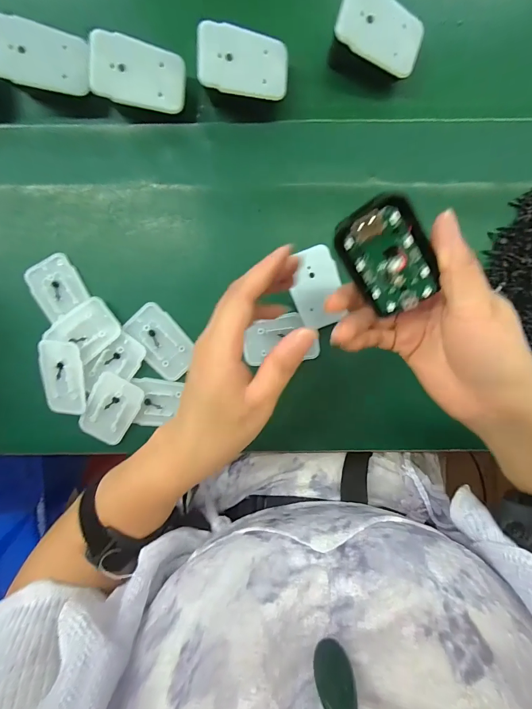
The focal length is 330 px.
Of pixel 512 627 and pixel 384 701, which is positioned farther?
pixel 512 627

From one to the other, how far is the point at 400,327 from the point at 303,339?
0.09m

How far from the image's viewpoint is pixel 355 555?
0.19 metres

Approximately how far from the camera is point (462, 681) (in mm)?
144

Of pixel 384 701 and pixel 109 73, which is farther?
pixel 109 73

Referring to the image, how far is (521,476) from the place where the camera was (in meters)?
0.23

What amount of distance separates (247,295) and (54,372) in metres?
0.22

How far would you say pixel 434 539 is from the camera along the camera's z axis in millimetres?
204

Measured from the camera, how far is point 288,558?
191 mm

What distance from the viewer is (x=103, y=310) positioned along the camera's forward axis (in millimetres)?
296

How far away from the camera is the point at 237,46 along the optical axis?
0.25 metres

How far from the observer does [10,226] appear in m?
0.30

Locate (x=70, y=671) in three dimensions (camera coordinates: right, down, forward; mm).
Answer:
(-97, 158, 167)

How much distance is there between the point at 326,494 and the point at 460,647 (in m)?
0.14

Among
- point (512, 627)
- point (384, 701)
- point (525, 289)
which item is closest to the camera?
point (384, 701)

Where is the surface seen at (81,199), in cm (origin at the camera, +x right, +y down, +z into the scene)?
(-16.0, -13.4, 29.0)

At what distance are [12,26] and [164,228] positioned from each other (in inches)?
6.59

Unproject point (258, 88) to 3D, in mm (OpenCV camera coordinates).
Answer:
(-6, -209, 262)

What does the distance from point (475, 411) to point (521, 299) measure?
0.16 meters

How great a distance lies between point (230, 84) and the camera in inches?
10.06

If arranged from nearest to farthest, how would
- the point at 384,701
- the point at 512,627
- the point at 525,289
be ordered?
the point at 384,701 < the point at 512,627 < the point at 525,289

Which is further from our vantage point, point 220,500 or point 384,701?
point 220,500

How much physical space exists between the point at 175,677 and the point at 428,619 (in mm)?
123
